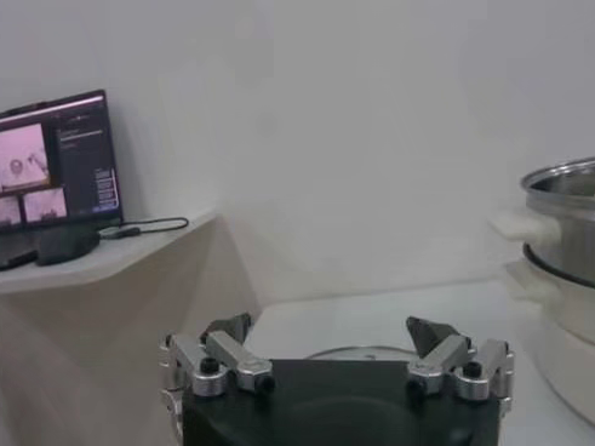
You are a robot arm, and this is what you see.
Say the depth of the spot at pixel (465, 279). 711 millimetres
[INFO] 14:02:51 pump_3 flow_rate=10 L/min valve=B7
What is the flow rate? 10 L/min
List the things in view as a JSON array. ["screen", "shelf", "black cable", "pot with a steamer", "white table", "round object with a pale rim", "robot gripper", "white wall"]
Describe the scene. A black gripper with two metal-jointed fingers points over a white table against a plain white wall. A lit screen and a black cable sit on a shelf to the left, and a stacked pale pot with a glass lid stands at the right. Part of a round object with a pale rim shows behind the gripper.
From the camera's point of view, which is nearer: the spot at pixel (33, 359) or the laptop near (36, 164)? the laptop near (36, 164)
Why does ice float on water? Ice floats because water expands as it freezes, making ice less dense than liquid water.
